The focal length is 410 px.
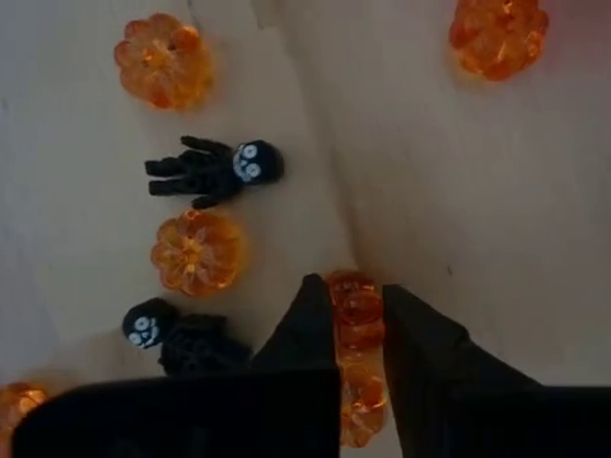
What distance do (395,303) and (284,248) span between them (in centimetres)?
3.8

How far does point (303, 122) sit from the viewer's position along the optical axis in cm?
11.3

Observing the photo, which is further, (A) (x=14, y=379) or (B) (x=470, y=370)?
(A) (x=14, y=379)

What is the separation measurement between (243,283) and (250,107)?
4.9 centimetres

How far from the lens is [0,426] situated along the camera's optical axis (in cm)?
12.6

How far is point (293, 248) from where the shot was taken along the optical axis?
116 mm

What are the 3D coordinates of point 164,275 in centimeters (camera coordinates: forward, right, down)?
(11.6, -3.8, 1.3)

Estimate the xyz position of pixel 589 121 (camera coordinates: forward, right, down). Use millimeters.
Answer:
(103, 76, -29)

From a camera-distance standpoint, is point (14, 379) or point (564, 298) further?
point (14, 379)

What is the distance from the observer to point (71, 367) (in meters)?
0.129

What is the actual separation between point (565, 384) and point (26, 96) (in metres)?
0.173

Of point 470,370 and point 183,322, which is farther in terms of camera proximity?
point 183,322

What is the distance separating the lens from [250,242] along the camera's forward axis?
0.118 m

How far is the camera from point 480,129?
0.107m

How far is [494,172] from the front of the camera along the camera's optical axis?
0.107m

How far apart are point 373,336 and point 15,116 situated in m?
0.118

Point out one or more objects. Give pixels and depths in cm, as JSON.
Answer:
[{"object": "little orange pumpkins", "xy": [197, 252], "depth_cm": 11.3}, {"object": "black skeleton figures", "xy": [214, 171], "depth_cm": 10.9}]

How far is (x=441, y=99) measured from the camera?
0.353ft
